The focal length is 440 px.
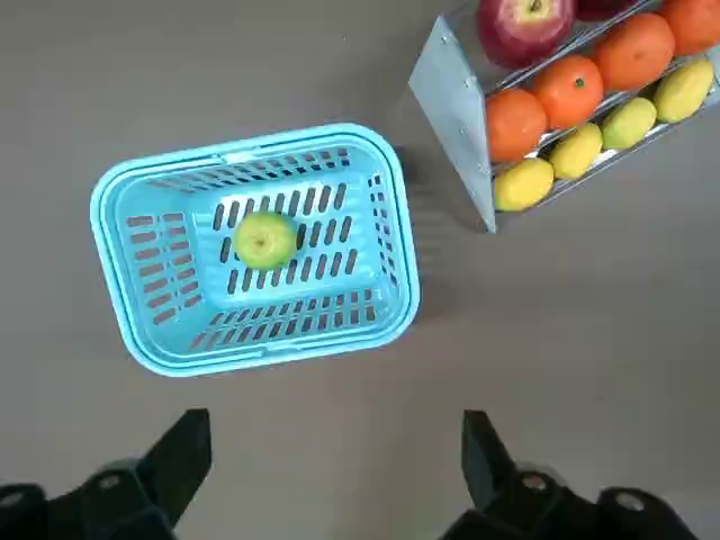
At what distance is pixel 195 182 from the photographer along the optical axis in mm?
520

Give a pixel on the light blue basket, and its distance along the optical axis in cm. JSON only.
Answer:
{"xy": [242, 147], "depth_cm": 43.4}

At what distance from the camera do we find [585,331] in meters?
0.652

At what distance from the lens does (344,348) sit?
46.5 cm

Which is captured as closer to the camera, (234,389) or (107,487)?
(107,487)

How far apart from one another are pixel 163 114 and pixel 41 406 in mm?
485

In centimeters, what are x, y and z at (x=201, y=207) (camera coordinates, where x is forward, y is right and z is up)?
(61.6, -22.6, 9.7)

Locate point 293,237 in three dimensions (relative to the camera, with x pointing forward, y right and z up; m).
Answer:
(0.576, -0.091, 0.051)

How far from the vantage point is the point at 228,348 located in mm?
485

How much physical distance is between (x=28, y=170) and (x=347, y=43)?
0.477 metres

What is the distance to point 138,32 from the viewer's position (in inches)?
22.72

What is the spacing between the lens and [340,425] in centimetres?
67.6

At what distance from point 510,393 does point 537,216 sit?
0.886ft

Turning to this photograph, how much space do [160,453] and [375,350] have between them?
0.552 m

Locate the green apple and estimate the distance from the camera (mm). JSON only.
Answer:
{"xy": [266, 241], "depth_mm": 561}

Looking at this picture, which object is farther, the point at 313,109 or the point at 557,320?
the point at 557,320

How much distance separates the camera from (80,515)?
8.9 cm

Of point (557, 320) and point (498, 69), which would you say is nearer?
point (498, 69)

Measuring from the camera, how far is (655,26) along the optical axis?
0.429 meters
